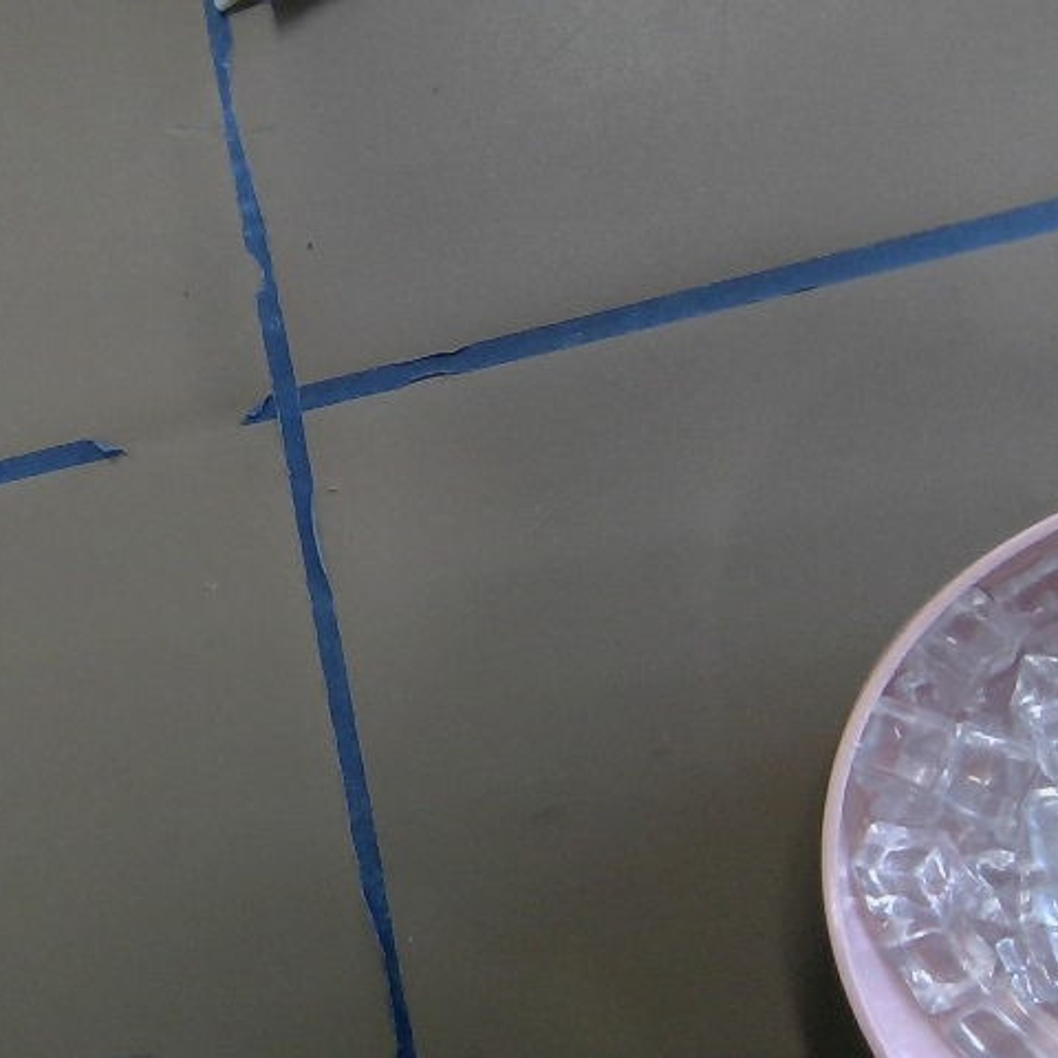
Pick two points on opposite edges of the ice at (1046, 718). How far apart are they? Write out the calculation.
True size ≈ 3.4 cm
Edges: (1046, 657), (1046, 776)
Size in pixels = 776 - 657 = 119 px
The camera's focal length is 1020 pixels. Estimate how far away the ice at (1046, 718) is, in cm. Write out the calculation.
Distance from the camera = focal length * true size / size in pixels = 1020 * 3.4 / 119 = 29.1 cm
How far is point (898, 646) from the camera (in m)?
0.254
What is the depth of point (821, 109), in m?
0.348
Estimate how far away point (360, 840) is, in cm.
39.4
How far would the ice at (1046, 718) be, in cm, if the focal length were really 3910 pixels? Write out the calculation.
Distance from the camera = focal length * true size / size in pixels = 3910 * 3.4 / 119 = 111.7 cm
